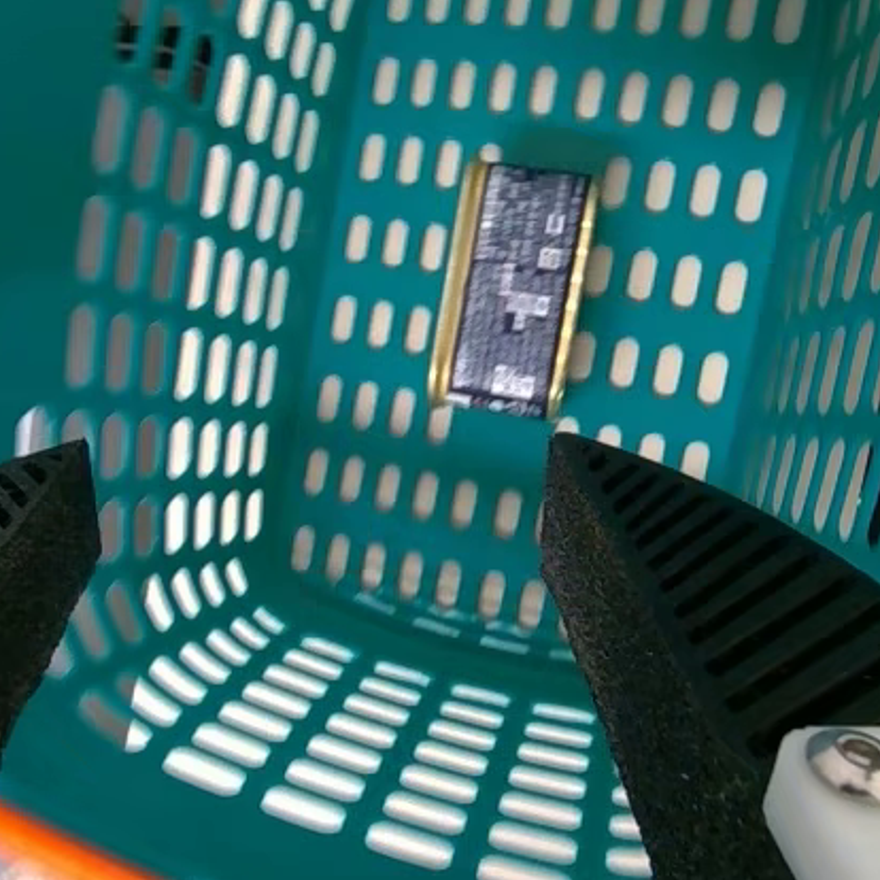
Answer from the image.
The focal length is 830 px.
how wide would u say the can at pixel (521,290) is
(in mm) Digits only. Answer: 51
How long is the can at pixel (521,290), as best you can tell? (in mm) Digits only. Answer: 92
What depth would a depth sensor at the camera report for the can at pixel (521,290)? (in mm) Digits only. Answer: 314
